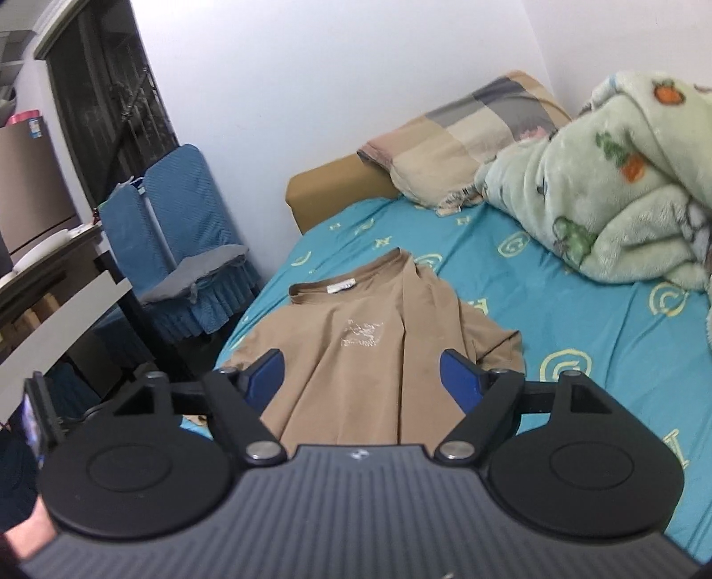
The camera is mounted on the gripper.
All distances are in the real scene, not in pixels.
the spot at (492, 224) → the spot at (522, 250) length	166 millimeters
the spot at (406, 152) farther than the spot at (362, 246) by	133 millimeters
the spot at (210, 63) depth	1064 millimeters
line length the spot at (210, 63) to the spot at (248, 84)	221 millimeters
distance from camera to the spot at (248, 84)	1106 millimeters
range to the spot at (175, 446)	52 millimeters
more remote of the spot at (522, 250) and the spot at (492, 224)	the spot at (492, 224)
